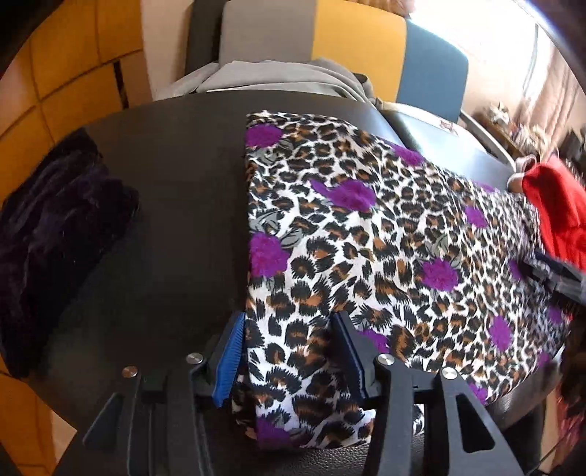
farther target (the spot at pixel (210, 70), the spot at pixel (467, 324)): the spot at pixel (210, 70)
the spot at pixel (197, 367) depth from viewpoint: 6.6 cm
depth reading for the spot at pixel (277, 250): 12.6 cm
